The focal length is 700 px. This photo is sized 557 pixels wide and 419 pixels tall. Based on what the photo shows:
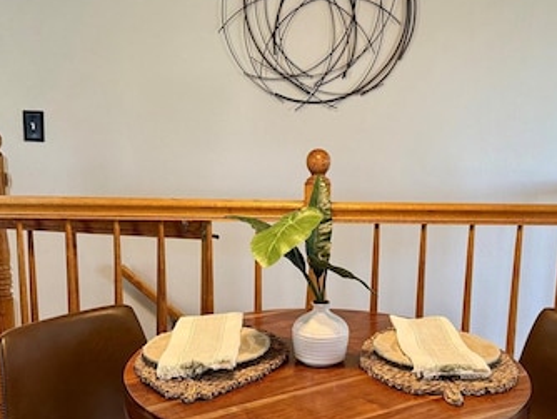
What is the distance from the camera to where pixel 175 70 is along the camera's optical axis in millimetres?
3065

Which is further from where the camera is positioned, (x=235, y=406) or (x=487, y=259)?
(x=487, y=259)

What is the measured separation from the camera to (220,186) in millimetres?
3125

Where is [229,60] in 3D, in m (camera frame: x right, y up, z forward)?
(-0.21, 0.63, 3.06)

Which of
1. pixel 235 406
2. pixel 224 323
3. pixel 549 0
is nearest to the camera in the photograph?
pixel 235 406

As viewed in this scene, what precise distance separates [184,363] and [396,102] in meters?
1.99

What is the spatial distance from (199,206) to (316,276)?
537 millimetres

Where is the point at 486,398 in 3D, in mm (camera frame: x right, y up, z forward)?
(393, -357, 1302)

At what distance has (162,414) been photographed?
1240 mm

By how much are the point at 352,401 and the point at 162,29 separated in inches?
85.2

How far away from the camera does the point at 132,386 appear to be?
1.37 m

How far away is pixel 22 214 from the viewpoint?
193 cm

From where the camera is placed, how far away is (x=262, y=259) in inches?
50.2

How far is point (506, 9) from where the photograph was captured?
3016 millimetres

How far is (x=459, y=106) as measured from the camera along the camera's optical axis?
3067mm

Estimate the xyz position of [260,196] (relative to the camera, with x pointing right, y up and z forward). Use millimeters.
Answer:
(-75, 57, 3113)

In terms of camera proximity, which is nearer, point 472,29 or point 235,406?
point 235,406

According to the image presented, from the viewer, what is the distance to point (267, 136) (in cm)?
310

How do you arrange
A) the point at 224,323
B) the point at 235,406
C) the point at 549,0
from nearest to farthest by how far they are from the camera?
the point at 235,406, the point at 224,323, the point at 549,0

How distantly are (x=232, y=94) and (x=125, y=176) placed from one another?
59 cm

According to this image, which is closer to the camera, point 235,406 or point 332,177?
point 235,406

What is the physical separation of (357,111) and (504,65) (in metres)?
0.66

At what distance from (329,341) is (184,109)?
73.0 inches
